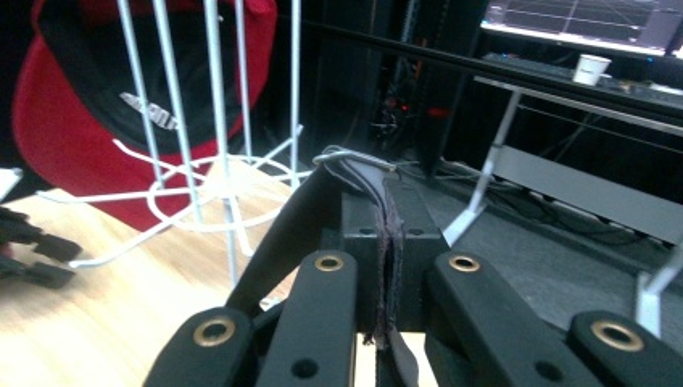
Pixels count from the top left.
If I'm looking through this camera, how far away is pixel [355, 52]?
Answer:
157.1 centimetres.
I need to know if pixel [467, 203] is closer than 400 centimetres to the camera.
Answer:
Yes.
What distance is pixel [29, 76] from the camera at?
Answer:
27.4 centimetres.
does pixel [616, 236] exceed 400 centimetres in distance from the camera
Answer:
No.
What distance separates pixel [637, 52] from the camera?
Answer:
118.9 centimetres.
